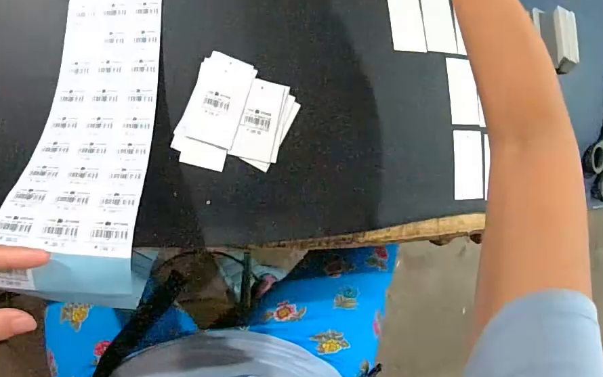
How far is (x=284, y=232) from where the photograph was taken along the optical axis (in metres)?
0.391

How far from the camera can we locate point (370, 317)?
53.4 cm

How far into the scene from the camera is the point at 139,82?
0.341 meters

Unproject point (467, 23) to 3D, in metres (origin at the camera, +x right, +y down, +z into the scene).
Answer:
(0.149, -0.132, 0.316)

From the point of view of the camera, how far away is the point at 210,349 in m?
0.412

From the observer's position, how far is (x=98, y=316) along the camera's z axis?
1.413ft

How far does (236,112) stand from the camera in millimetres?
371

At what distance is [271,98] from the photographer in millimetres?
379

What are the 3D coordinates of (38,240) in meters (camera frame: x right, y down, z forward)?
(-0.155, 0.037, 0.213)

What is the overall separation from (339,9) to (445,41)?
0.427 feet

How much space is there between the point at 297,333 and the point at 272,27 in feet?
1.133

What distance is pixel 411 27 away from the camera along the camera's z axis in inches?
16.56

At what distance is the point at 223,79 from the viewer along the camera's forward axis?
365mm

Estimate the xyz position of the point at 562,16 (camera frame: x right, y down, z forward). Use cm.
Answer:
(36.7, -20.4, 44.3)

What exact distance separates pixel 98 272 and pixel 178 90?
0.653ft
